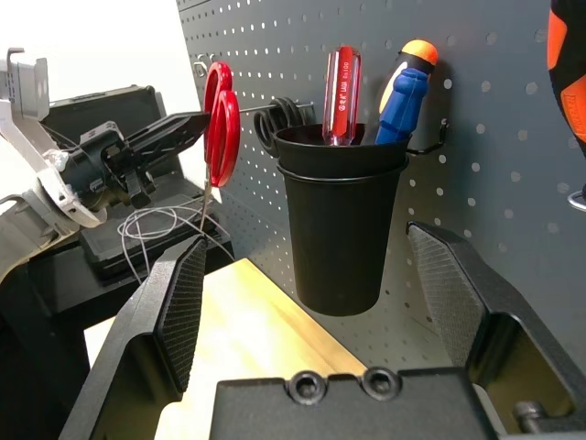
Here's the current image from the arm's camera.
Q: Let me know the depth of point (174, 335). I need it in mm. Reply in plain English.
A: In camera coordinates, point (174, 335) has a depth of 91 millimeters.
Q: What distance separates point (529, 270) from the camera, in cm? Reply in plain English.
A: Point (529, 270) appears at a camera distance of 20.3 centimeters.
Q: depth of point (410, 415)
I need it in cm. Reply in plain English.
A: Measured from the camera, point (410, 415) is 5.3 centimeters away.
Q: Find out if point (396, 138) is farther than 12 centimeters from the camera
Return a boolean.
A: true
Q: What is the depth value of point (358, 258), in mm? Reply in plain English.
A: Point (358, 258) appears at a camera distance of 234 millimeters.
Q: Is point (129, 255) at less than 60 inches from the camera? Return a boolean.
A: true
